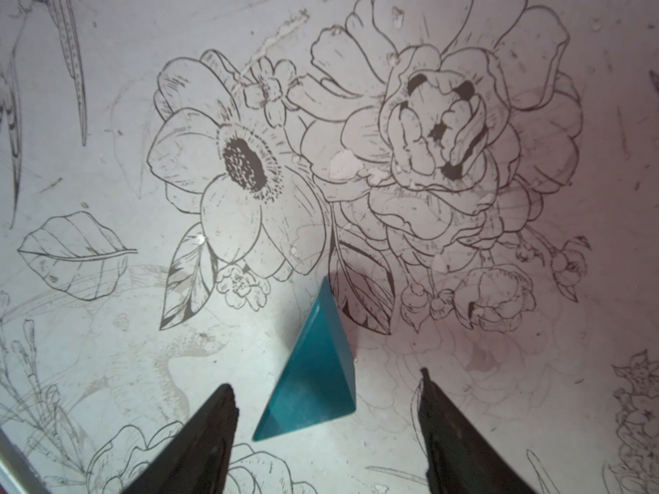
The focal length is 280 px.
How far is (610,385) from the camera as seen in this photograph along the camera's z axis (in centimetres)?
12.0

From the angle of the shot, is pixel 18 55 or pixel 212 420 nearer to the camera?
pixel 212 420

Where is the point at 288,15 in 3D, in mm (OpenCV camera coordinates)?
(-16, -86, 109)

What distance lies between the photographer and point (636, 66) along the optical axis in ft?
0.338

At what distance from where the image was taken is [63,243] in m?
0.129

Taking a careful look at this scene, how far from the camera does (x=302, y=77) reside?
11.1 cm

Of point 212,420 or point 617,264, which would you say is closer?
point 212,420

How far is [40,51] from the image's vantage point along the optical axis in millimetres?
118

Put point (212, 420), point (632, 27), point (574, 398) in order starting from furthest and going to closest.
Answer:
point (574, 398)
point (632, 27)
point (212, 420)

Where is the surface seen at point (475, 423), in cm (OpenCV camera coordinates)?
(6.6, 7.4, 12.6)

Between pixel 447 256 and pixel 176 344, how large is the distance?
0.425ft

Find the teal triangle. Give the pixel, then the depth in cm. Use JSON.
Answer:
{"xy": [314, 376], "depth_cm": 9.6}

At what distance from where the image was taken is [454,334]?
12.1 cm

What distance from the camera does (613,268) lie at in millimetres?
113

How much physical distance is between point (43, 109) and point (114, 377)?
120mm

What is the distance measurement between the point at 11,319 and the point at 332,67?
0.626 feet

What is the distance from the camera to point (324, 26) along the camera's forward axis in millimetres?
108

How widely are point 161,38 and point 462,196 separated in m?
0.139
